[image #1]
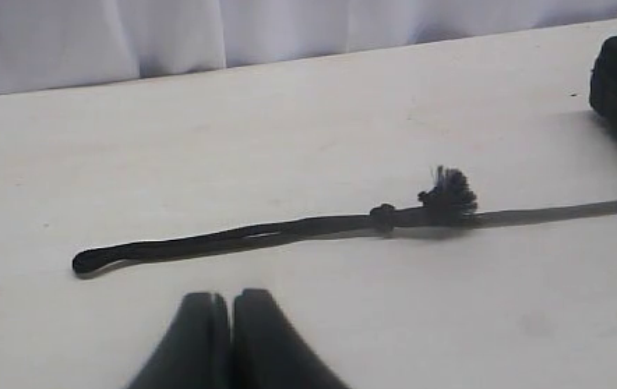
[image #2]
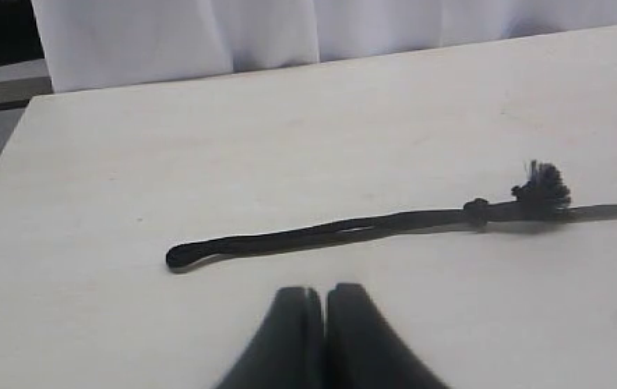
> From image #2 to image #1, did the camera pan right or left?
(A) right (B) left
(A)
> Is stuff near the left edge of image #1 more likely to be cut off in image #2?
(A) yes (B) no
(B)
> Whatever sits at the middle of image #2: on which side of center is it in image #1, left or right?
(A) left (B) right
(A)
